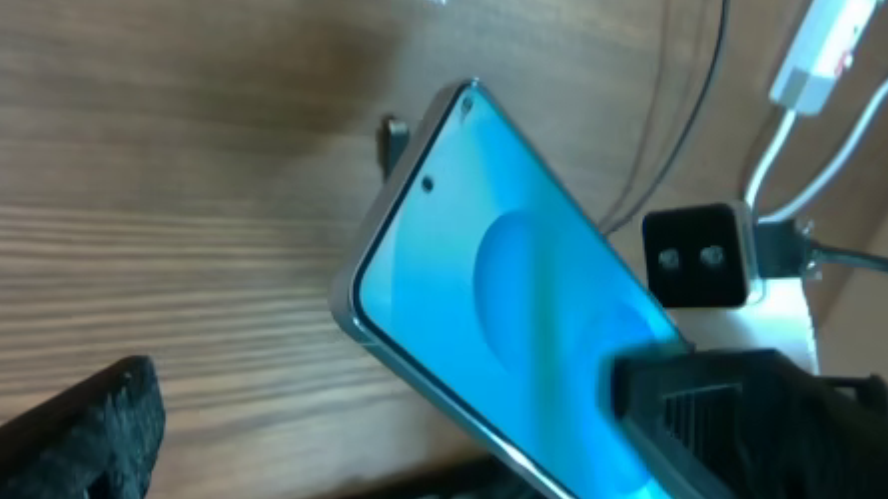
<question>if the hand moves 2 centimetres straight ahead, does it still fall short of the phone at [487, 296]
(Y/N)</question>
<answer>Y</answer>
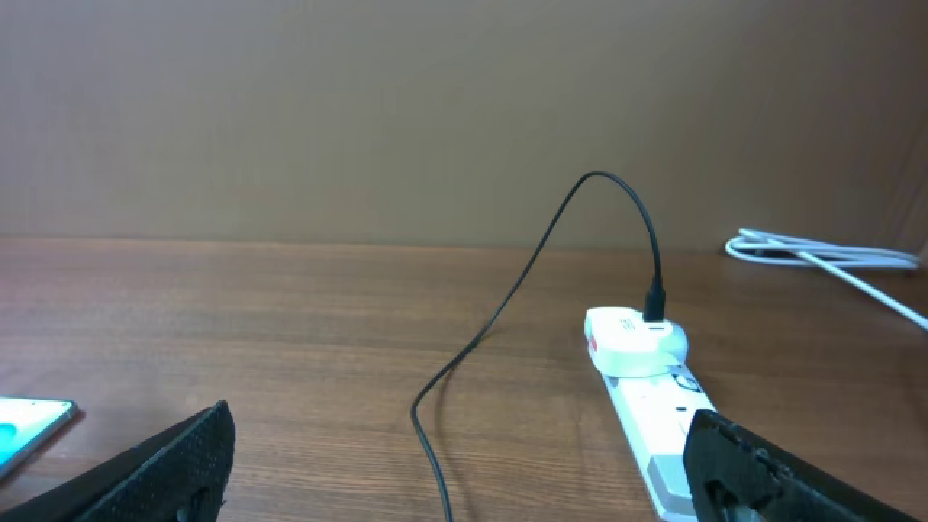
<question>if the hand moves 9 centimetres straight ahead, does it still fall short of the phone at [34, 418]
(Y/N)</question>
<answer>Y</answer>
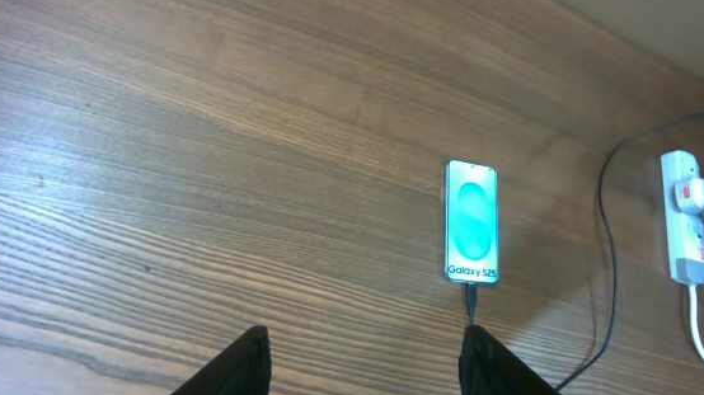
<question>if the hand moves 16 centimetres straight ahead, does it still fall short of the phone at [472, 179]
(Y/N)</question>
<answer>Y</answer>
